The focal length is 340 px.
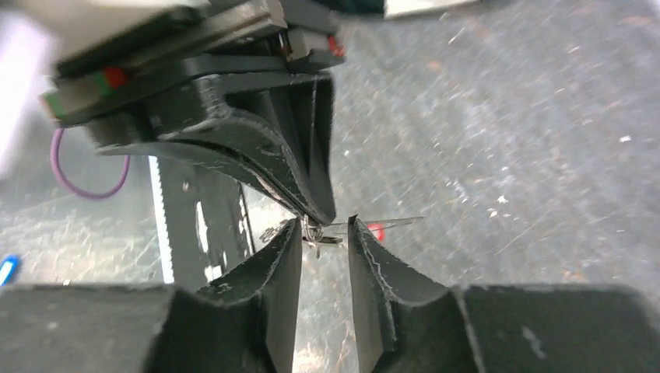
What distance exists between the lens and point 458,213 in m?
0.464

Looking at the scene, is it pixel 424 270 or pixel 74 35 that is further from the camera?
pixel 424 270

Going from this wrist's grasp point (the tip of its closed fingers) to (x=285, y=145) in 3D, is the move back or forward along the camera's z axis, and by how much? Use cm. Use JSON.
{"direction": "back", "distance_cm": 2.2}

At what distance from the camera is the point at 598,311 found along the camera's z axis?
32mm

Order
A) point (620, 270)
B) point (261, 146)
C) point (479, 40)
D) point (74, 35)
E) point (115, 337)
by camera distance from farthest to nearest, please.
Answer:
point (479, 40) → point (620, 270) → point (261, 146) → point (74, 35) → point (115, 337)

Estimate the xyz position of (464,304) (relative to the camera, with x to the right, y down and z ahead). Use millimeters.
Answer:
(13, 11, 33)

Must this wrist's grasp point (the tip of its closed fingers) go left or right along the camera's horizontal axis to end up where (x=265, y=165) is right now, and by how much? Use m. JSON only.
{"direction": "left", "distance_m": 0.025}

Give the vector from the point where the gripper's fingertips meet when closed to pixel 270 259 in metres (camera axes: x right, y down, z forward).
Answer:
(-0.015, 0.004, -0.053)

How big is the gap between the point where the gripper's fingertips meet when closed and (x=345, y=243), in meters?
0.319

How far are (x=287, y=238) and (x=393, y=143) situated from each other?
405 mm

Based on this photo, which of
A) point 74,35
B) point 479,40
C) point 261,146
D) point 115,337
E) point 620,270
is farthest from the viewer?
point 479,40

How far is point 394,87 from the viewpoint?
1.706 ft

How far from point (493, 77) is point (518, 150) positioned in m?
0.122

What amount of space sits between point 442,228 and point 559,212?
0.160m

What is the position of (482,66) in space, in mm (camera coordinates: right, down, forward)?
(239, -189, 520)

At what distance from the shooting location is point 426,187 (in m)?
0.475

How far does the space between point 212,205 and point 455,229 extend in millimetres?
342

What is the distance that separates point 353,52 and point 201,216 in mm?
346

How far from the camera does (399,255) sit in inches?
17.86

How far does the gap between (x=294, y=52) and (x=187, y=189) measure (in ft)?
1.376

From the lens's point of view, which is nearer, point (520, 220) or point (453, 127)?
point (520, 220)

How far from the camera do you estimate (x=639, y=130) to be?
479 mm

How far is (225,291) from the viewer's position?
7.3 centimetres

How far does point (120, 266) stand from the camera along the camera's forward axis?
46.9 cm

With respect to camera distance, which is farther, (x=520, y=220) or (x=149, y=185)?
(x=149, y=185)

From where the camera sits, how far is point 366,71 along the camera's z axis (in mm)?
530

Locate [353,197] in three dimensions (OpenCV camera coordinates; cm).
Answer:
(3.6, 1.4, 47.8)
